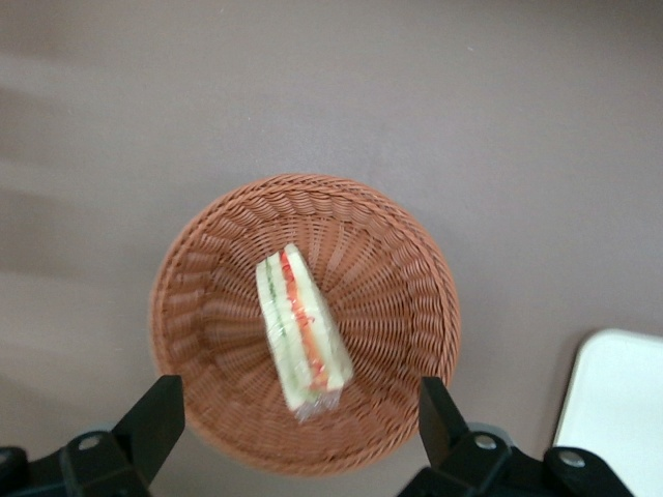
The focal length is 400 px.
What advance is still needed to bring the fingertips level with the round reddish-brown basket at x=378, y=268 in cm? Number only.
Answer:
25.1
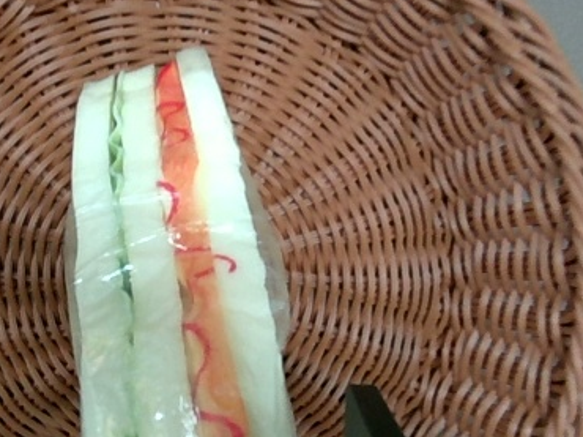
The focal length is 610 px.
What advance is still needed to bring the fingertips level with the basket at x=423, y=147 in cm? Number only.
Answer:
8.3
